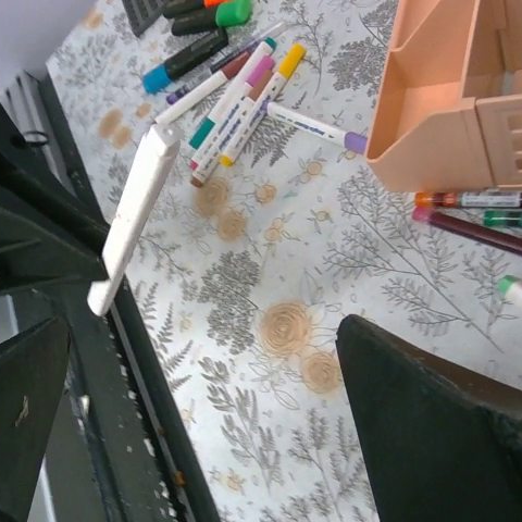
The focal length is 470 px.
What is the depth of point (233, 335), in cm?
36.1
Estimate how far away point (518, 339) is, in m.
0.251
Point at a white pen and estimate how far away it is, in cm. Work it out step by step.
Position in the image: (231, 151)
Edge pixels: (222, 164), (302, 45)
Apparent size = sqrt((302 - 222)^2 + (164 - 45)^2) = 143 px
True size: about 12.4 cm
Depth = focal length * true size / apparent size = 470 * 12.4 / 143 = 40.8 cm
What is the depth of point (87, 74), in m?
0.638
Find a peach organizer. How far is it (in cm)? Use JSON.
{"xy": [519, 102], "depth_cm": 20.8}
